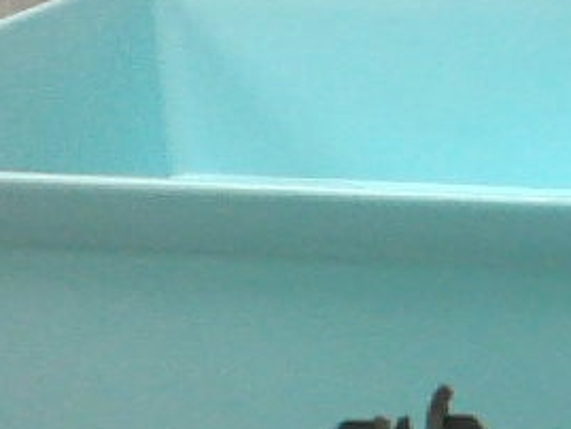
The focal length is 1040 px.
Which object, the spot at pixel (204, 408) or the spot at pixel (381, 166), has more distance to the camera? spot at pixel (381, 166)
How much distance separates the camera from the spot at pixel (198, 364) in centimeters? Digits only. 20.8
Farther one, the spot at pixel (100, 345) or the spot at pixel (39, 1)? spot at pixel (39, 1)
